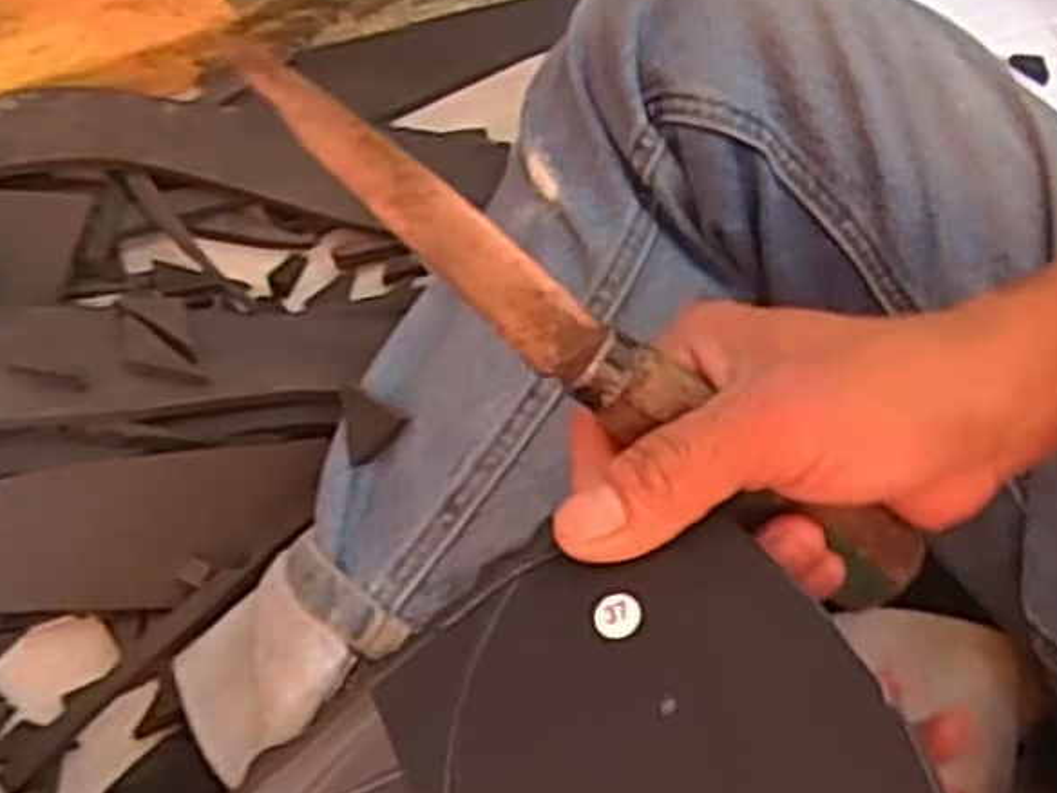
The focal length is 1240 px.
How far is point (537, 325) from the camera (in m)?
0.294
